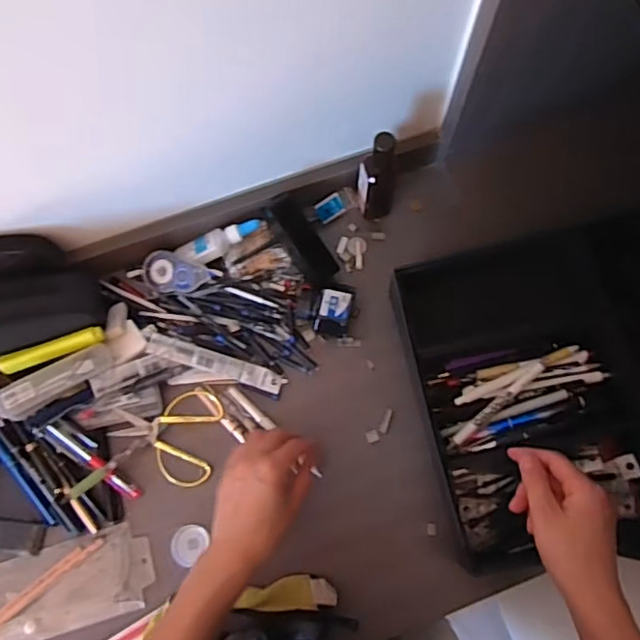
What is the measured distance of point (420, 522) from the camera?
62.5 cm

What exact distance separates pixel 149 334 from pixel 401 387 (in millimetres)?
289

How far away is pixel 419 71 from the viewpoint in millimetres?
603

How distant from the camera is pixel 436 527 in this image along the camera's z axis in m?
0.62

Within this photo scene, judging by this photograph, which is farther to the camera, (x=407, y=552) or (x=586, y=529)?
(x=407, y=552)

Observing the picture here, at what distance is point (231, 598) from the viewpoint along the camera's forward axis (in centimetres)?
46.7

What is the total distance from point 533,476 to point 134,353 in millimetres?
421

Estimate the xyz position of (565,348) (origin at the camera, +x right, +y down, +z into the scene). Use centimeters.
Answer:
(25.3, 2.9, 60.5)

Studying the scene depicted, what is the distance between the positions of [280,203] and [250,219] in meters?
0.04

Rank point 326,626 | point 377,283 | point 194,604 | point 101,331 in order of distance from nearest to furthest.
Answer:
1. point 194,604
2. point 326,626
3. point 101,331
4. point 377,283

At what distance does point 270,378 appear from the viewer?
65.8cm

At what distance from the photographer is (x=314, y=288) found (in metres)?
0.69

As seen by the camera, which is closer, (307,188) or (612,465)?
(612,465)

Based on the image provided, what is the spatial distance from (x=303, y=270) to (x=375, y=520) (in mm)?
292

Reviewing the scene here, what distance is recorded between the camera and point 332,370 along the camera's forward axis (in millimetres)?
666

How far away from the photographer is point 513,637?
46.34 inches

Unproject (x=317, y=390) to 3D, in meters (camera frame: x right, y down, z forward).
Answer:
(-0.003, 0.079, 0.661)

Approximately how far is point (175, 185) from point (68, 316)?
8.03 inches

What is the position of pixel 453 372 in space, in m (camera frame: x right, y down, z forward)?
(0.139, 0.055, 0.608)

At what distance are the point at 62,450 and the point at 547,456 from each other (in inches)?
18.99

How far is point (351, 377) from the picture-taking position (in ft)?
2.18

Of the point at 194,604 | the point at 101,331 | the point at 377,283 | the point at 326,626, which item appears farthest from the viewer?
the point at 377,283

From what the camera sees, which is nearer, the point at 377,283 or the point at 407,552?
the point at 407,552
